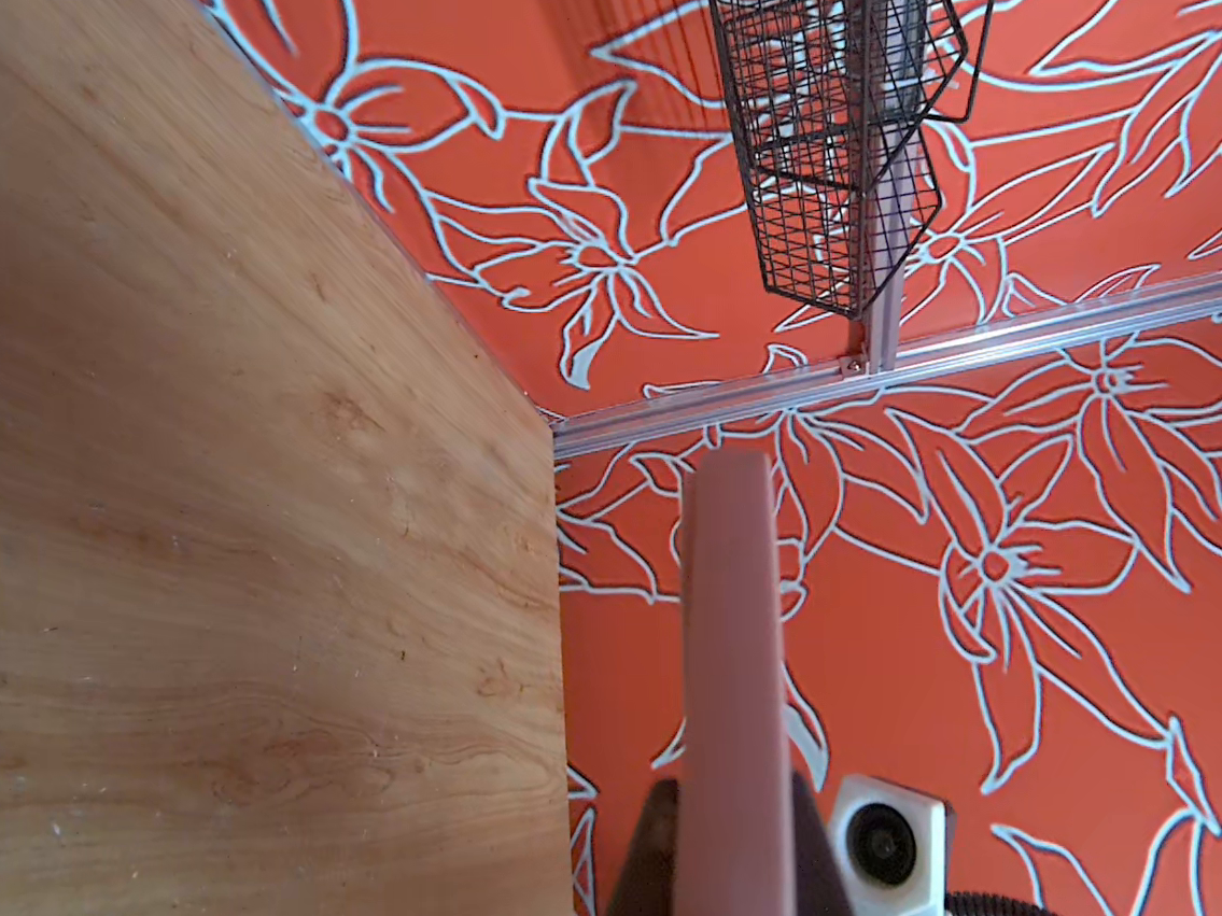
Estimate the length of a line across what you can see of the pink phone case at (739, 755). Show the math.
Physical size ≈ 1.1 cm
Edges: (684, 754), (787, 757)
Apparent size = √((787 - 684)² + (757 - 754)²) = 103 px
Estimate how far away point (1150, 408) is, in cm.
80.1
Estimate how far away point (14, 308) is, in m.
0.26
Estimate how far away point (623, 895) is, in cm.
7.3
